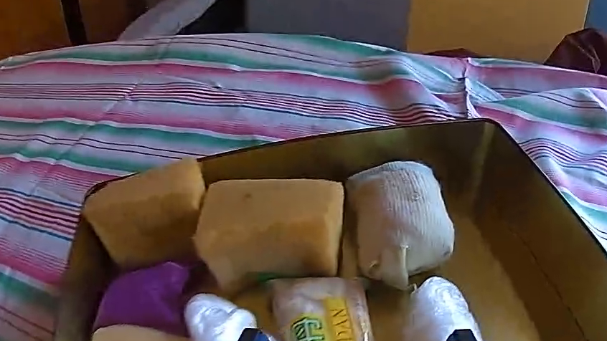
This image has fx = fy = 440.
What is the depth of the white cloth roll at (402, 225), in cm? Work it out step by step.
Actual span ~ 5.5 cm
Edge pixels: (353, 234), (450, 217)
Span in pixels = sqrt((450 - 353)**2 + (234 - 217)**2) = 98 px
Distance from the camera = focal length * actual span / span in pixels = 440 * 5.5 / 98 = 24.7 cm
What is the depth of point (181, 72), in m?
0.432
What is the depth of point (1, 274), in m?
0.248
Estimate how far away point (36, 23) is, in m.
0.780
